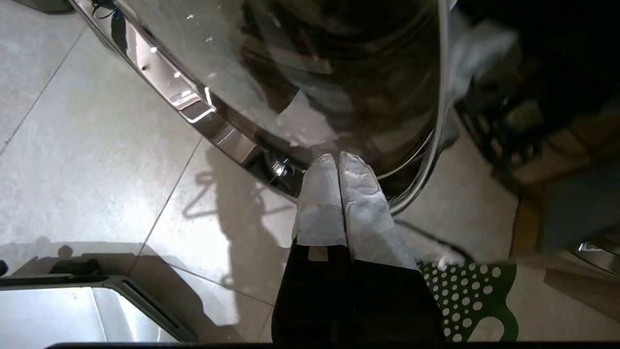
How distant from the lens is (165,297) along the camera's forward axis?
718mm

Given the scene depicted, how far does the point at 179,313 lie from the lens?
72.2 cm

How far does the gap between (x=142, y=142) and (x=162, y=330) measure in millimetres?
433

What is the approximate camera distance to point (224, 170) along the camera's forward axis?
778 millimetres

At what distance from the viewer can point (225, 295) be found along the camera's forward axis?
74.9 centimetres

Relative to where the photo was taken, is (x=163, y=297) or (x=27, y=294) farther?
(x=163, y=297)

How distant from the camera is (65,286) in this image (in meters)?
0.46

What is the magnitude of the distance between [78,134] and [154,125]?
160 millimetres

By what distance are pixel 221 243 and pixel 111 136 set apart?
35.0 centimetres

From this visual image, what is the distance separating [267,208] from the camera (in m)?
0.80

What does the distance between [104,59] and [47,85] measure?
13.0 cm

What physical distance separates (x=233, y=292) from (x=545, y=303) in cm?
94.4

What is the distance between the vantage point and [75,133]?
703mm

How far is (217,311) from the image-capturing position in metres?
0.74

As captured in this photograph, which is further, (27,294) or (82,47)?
(82,47)

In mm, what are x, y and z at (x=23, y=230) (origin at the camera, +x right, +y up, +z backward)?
(-605, -120, -662)

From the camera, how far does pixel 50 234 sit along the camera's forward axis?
67.3 cm

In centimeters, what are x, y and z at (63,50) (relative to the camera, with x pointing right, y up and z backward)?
(-55.6, 27.7, -71.1)

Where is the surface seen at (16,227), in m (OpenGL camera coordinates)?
(-0.616, -0.113, -0.659)

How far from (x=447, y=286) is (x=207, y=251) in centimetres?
56.1
